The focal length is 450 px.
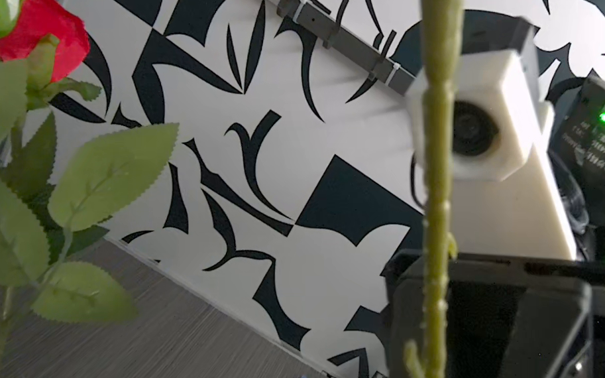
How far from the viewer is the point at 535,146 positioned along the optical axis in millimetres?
140

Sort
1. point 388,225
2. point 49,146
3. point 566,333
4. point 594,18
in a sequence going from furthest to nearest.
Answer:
point 388,225 → point 594,18 → point 49,146 → point 566,333

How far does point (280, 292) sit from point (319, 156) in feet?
0.797

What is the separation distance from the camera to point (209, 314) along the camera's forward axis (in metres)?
0.761

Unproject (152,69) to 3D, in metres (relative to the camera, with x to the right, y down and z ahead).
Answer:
(-0.220, -0.175, 0.791)

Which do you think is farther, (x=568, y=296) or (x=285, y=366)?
(x=285, y=366)

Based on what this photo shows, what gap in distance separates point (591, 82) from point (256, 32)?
0.611 m

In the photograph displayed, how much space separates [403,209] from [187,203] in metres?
0.366

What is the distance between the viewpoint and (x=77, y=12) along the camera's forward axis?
0.805m

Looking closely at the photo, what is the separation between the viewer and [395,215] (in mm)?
722

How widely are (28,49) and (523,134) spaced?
10.23 inches

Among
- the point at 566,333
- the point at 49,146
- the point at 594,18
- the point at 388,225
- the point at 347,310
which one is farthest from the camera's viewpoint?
the point at 347,310

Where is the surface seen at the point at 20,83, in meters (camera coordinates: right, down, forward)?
(-0.124, -0.046, 0.251)

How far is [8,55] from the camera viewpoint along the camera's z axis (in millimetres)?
276

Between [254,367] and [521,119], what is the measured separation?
653 millimetres

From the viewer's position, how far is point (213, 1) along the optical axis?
2.401 feet

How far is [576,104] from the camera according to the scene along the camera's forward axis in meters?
0.170

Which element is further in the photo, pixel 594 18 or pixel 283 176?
pixel 283 176

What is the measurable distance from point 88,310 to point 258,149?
49.4cm

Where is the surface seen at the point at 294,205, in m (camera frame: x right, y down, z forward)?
(-0.004, 0.025, 0.773)

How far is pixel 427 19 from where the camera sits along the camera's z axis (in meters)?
0.061

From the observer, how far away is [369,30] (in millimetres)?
666
